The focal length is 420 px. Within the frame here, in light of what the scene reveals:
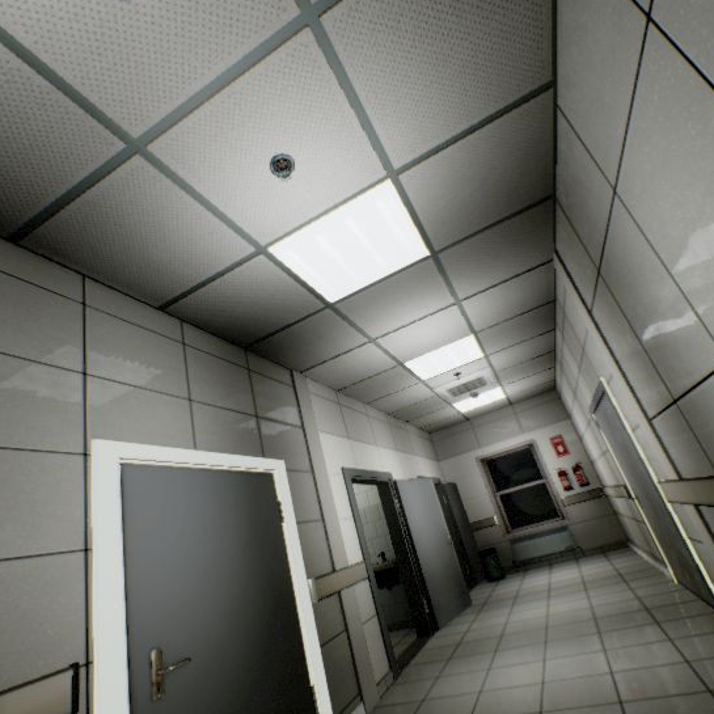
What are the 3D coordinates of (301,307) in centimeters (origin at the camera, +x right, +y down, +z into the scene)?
(-48, -43, 370)

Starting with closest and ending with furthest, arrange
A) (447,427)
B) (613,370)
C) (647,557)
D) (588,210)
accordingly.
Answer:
(588,210), (613,370), (647,557), (447,427)

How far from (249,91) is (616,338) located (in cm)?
302

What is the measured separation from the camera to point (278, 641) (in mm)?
2941

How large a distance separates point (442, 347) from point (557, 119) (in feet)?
10.2

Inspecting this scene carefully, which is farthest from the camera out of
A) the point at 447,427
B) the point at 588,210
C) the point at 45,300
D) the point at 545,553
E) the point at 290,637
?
the point at 447,427

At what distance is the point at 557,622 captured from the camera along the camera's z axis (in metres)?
4.53

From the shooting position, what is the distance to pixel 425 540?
623cm

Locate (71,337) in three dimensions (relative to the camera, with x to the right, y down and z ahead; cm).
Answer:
(-168, -11, 247)

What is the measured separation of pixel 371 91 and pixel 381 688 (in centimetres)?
477

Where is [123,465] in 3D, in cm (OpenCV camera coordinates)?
(-135, 63, 241)

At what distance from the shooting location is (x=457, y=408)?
27.9ft

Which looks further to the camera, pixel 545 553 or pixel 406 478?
pixel 545 553

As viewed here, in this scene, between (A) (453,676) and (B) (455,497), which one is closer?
(A) (453,676)

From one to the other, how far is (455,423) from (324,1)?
29.4 ft

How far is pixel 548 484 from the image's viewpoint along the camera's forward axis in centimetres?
889

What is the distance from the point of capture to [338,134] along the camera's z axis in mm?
2285

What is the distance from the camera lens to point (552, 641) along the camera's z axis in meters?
4.02

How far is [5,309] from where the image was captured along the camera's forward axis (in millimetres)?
2189

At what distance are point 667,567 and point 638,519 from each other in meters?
0.84

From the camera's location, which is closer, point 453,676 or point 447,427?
point 453,676

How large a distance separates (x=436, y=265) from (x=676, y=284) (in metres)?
1.94

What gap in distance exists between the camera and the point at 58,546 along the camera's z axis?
1.95m
